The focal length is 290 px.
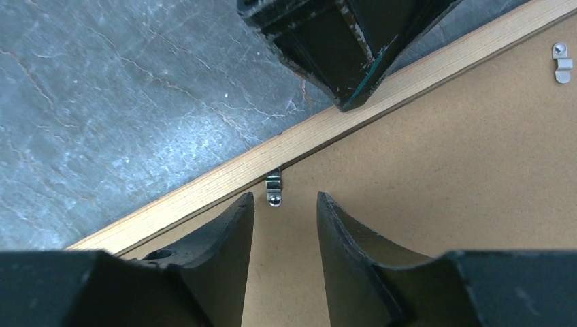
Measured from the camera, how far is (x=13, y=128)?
176 millimetres

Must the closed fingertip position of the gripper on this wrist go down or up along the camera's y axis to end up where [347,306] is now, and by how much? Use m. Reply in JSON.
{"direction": "down", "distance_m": 0.019}

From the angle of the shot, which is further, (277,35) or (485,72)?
(485,72)

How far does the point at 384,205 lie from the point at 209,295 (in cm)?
11.8

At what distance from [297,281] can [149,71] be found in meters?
0.150

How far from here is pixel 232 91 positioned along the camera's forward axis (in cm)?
17.5

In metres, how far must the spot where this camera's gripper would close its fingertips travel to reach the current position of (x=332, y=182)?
0.030

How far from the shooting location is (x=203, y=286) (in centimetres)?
6.0

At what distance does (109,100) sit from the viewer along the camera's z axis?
176 millimetres

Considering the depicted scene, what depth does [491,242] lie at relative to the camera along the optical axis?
6.23 inches

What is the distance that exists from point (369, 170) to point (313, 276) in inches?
2.56

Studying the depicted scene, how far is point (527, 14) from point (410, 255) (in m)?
0.161

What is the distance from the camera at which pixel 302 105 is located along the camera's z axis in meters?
0.174

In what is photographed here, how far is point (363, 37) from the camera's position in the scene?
100 millimetres

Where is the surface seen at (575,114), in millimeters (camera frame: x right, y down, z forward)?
(158, -27, 160)

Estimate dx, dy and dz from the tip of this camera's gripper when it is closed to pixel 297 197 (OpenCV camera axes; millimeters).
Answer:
(7, 1, 12)

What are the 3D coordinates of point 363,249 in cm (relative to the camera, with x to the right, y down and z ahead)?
(2.0, 2.2, 7.6)

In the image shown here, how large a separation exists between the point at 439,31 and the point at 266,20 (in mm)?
143

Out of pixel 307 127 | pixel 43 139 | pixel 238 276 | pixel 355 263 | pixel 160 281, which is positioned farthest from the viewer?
pixel 43 139

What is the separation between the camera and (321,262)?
160mm

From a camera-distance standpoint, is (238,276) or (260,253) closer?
(238,276)

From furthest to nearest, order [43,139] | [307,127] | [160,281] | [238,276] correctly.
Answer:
[43,139] → [307,127] → [238,276] → [160,281]

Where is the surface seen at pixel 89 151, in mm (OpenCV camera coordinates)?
(-118, -8, 175)

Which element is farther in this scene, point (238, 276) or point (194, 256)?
point (238, 276)

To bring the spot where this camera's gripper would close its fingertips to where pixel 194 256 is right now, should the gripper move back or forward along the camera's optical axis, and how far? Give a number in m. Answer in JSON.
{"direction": "back", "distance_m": 0.079}

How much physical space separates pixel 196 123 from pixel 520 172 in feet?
0.603

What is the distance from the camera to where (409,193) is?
160 millimetres
